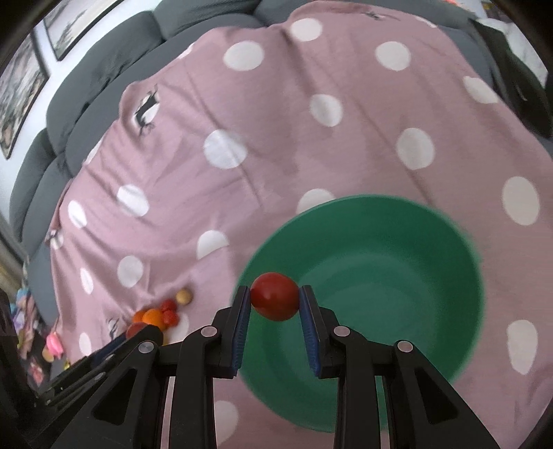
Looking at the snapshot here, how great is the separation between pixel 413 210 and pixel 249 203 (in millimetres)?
273

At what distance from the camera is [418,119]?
0.244m

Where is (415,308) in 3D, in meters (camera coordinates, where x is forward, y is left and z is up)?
(0.168, -0.137, -0.071)

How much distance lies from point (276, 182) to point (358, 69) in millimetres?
267

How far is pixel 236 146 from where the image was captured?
0.324m

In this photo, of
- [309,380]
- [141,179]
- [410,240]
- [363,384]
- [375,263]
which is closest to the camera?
[363,384]

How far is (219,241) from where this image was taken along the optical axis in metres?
0.390

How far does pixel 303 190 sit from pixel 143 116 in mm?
332

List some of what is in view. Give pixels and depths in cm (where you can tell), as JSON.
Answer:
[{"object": "grey sofa", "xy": [86, 86]}, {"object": "green bowl", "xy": [380, 276], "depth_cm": 21.1}]

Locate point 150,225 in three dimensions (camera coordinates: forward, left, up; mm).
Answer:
(359, 241, 21)

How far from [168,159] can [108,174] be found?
0.485 ft

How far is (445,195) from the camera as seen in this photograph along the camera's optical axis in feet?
0.749

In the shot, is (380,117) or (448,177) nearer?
(448,177)

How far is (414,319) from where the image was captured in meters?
0.163

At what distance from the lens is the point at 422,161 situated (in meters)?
0.253

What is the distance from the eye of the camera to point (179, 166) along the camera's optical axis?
32.0cm

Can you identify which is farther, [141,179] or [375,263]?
[141,179]

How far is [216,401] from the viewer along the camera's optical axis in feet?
0.606
